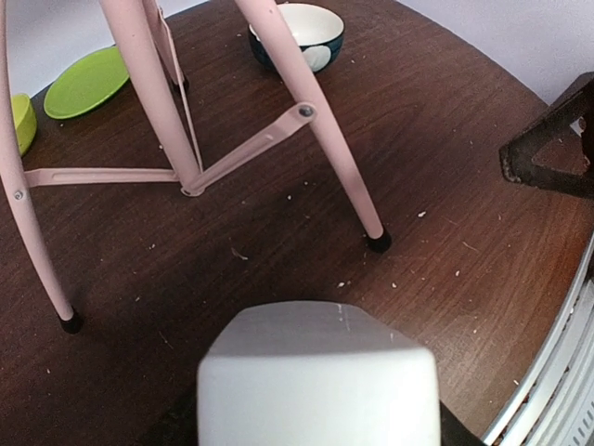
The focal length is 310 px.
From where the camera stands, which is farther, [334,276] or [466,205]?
[466,205]

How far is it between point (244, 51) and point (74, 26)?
0.998ft

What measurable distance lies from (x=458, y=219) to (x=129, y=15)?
0.303 metres

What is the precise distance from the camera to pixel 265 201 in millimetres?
278

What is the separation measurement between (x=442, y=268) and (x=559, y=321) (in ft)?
0.502

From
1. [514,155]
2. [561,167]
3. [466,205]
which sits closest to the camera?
[514,155]

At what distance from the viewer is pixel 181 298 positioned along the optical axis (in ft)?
0.781

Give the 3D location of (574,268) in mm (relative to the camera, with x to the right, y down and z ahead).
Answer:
(308, 42, 265)

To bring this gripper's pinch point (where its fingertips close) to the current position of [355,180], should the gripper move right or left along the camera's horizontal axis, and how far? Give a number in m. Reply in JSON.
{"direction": "right", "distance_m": 0.029}

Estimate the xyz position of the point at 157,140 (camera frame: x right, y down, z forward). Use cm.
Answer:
(-15.9, -9.9, 30.3)

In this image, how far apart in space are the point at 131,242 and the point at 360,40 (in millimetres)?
404

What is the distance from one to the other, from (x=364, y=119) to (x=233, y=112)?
0.144 metres

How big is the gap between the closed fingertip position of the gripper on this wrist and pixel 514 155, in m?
0.123

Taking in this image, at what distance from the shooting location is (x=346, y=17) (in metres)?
0.430

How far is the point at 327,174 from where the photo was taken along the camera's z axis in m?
0.294

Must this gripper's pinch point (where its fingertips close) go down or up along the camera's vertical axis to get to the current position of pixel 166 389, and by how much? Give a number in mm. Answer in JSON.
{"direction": "down", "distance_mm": 70}

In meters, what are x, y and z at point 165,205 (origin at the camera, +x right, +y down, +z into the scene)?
(-0.130, -0.025, 0.272)

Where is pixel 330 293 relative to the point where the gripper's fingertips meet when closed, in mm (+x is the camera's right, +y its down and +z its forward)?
(20, -4, 154)

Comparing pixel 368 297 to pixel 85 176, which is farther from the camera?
pixel 368 297

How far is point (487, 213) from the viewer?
0.942ft

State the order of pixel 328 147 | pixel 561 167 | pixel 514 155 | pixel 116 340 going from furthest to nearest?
pixel 561 167 > pixel 116 340 > pixel 328 147 > pixel 514 155

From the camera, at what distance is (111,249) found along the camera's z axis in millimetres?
251

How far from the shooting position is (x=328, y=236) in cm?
26.7

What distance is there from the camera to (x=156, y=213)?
268 millimetres

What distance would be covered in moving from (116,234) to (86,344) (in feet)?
0.343

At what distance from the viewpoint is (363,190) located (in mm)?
197

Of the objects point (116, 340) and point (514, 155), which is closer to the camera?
point (514, 155)
